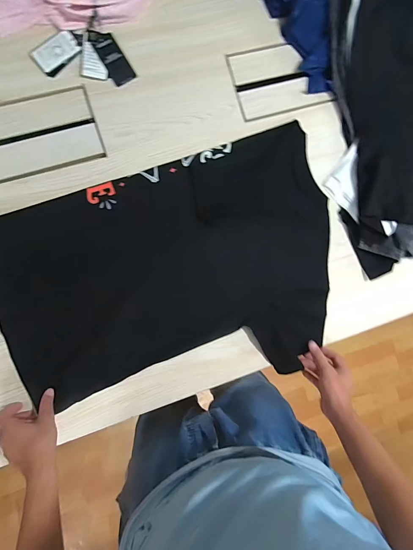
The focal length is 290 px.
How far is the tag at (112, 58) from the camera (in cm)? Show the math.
Opposite edges: (91, 30), (124, 85)
True size ≈ 13.0 cm
Size in pixels = √((124 − 91)² + (85 − 30)²) = 64 px
Depth = focal length × true size ÷ size in pixels = 290 × 13.0 ÷ 64 = 58.9 cm
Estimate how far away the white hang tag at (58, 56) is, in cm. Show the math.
Opposite edges: (37, 66), (75, 37)
True size ≈ 9.4 cm
Size in pixels = √((75 − 37)² + (66 − 37)²) = 48 px
Depth = focal length × true size ÷ size in pixels = 290 × 9.4 ÷ 48 = 56.8 cm
